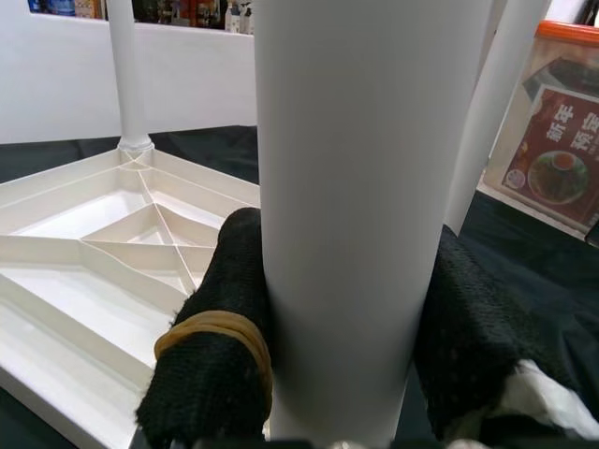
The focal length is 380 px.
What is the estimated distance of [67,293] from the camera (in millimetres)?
325

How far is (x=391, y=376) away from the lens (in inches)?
2.85

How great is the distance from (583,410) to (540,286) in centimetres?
48.8

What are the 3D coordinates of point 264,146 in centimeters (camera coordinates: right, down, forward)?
(-0.5, -1.2, 6.1)

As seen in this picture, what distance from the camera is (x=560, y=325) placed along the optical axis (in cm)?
41.3

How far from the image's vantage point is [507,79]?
0.261m

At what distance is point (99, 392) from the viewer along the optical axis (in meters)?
0.254

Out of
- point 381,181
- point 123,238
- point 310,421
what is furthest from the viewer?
point 123,238

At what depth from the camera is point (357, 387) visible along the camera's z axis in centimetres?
7.0

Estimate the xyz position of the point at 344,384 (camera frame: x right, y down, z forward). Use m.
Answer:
(0.009, 0.031, 0.070)

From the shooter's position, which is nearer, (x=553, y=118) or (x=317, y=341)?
(x=317, y=341)

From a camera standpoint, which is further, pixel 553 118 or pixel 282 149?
pixel 553 118

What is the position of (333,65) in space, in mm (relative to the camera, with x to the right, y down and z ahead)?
(5, -22, 52)

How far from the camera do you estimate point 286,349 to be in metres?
0.070

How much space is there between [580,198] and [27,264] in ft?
2.537

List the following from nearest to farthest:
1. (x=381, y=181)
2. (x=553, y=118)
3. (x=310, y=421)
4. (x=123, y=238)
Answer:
(x=381, y=181)
(x=310, y=421)
(x=123, y=238)
(x=553, y=118)

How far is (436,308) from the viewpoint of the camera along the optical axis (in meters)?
0.065

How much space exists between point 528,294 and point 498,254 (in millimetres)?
81

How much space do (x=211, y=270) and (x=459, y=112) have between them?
0.049 meters

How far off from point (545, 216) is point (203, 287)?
75.0 cm

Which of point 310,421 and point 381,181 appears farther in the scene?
point 310,421

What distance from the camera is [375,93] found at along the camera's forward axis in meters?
0.052
